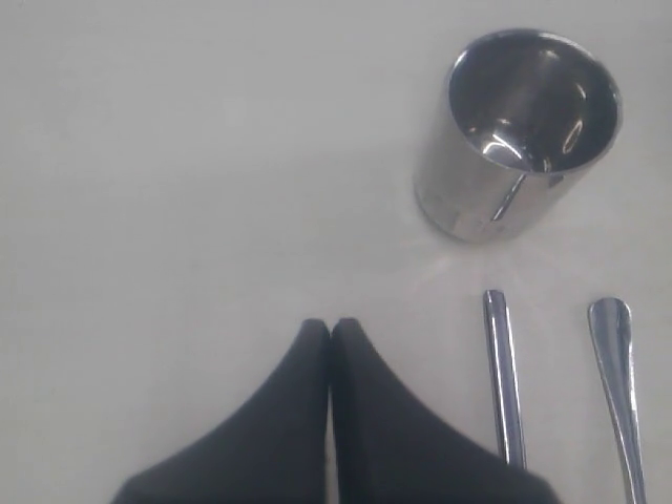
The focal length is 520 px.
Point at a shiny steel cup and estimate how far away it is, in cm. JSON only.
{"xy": [532, 105], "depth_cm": 25.4}
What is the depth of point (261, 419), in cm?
7.3
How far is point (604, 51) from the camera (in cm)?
32.7
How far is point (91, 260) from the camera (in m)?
0.267
